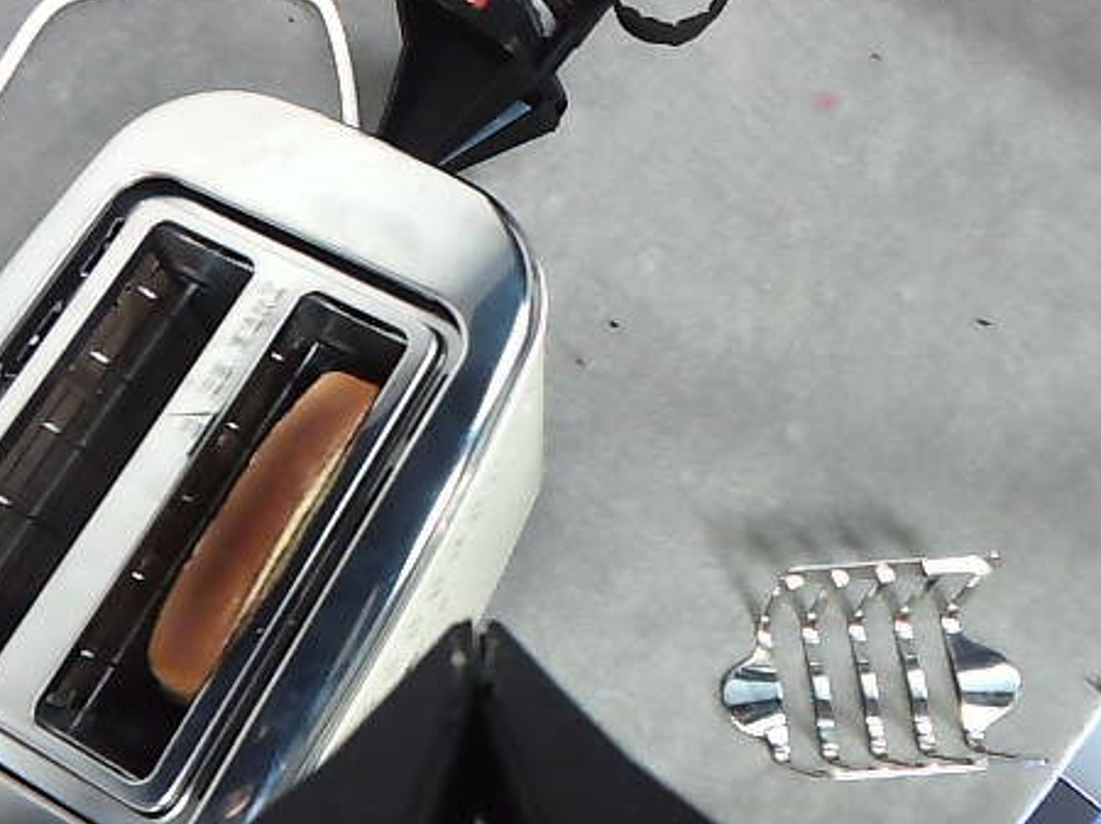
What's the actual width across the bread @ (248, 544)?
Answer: Around 2.2 cm.
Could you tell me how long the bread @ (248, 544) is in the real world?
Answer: Around 9.8 cm.
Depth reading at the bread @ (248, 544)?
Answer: Around 28.7 cm.
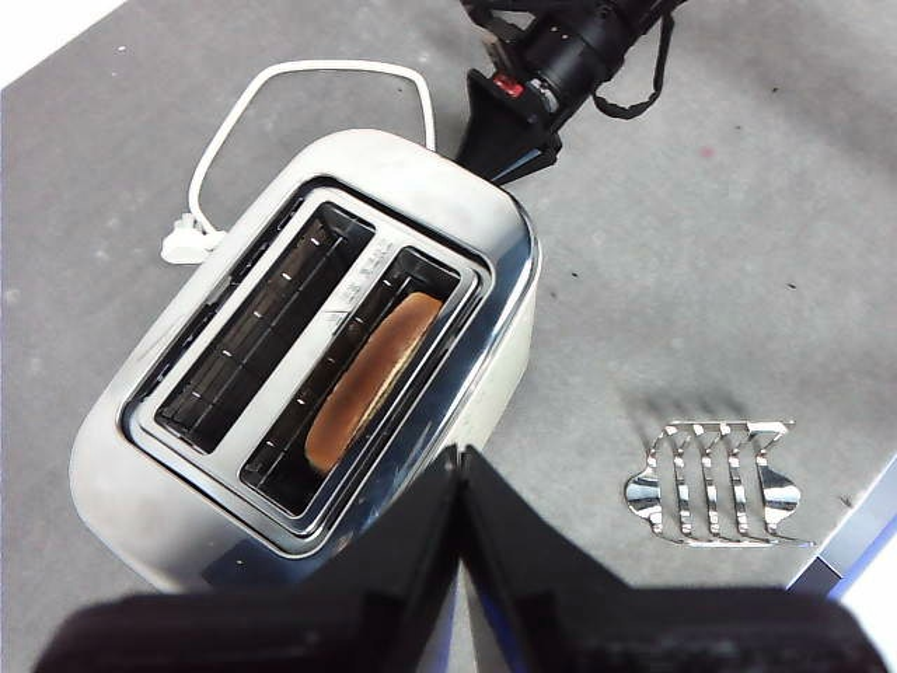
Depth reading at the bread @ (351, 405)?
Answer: Around 29.4 cm.
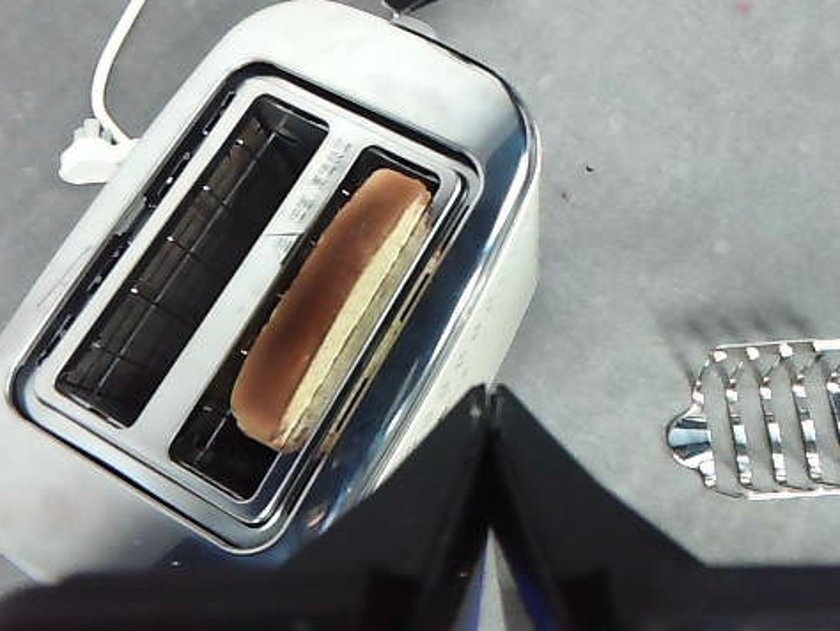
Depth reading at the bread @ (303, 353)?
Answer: Around 25.9 cm.
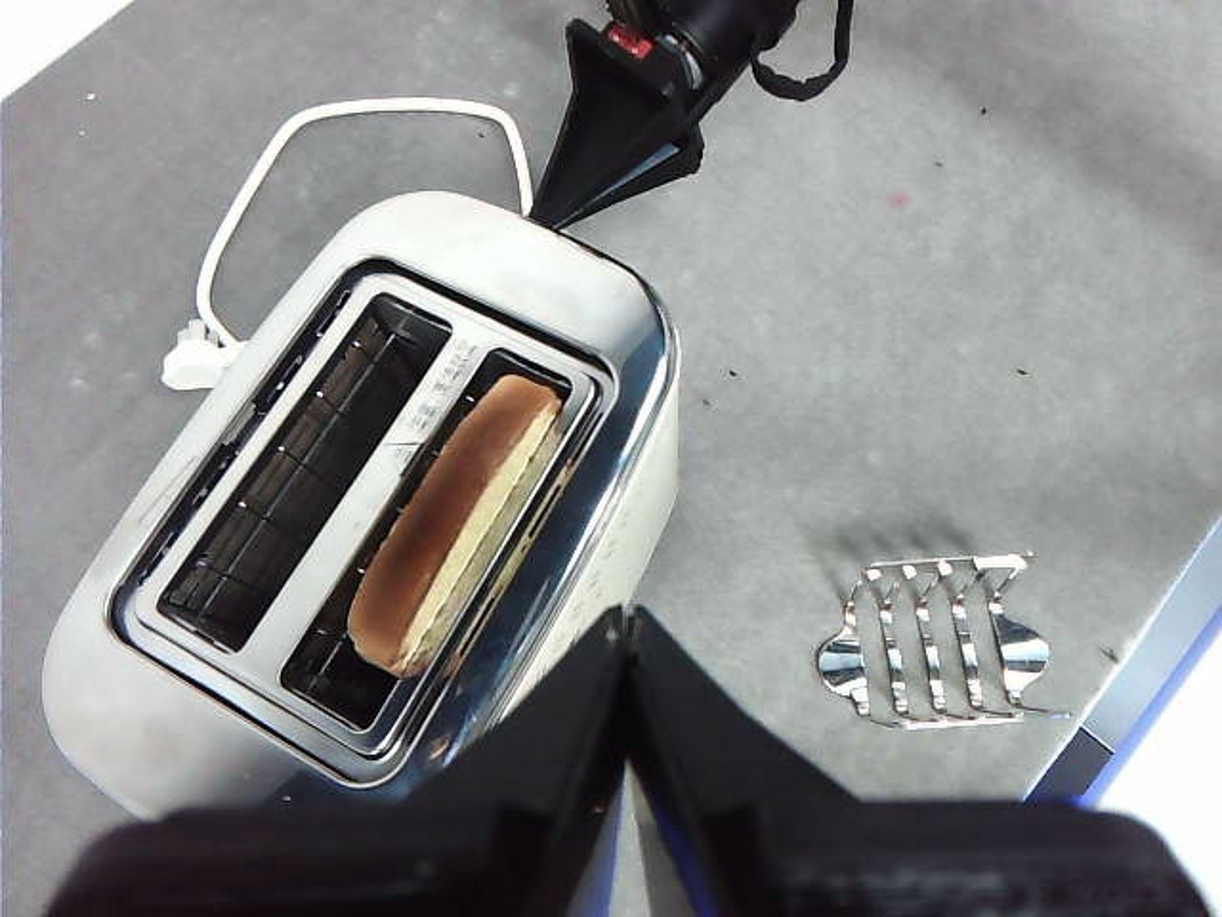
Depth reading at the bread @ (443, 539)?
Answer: Around 27.4 cm.
